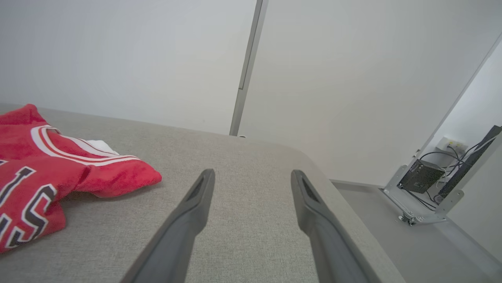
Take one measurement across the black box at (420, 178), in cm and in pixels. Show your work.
True size ≈ 20.3 cm
Edges: (411, 191), (432, 163)
Size in pixels = √((432 − 411)² + (191 − 163)²) = 35 px
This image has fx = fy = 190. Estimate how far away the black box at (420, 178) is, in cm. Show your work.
Distance from the camera = focal length × true size / size in pixels = 190 × 20.3 / 35 = 110.2 cm
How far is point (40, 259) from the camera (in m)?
0.167
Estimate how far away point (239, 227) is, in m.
0.253
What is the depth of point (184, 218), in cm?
7.5
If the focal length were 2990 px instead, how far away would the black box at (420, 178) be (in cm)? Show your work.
Distance from the camera = focal length × true size / size in pixels = 2990 × 20.3 / 35 = 1734.2 cm
